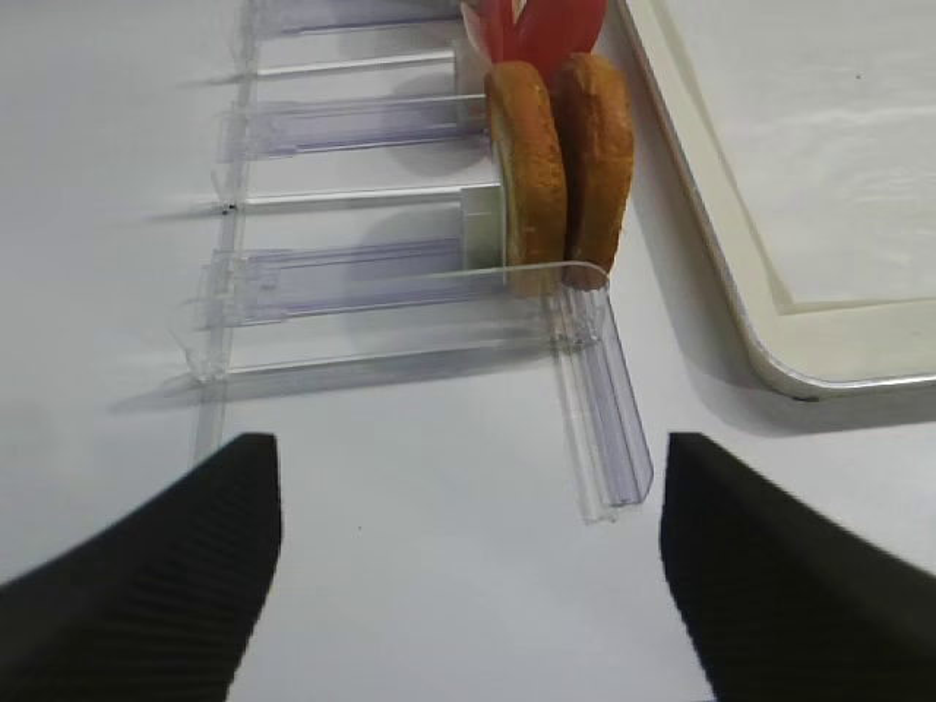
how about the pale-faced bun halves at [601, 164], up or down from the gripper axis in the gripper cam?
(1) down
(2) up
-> (2)
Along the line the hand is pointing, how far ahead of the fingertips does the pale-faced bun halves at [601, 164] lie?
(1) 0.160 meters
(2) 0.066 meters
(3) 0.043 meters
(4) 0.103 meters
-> (1)
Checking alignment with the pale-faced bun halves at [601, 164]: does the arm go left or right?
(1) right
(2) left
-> (1)
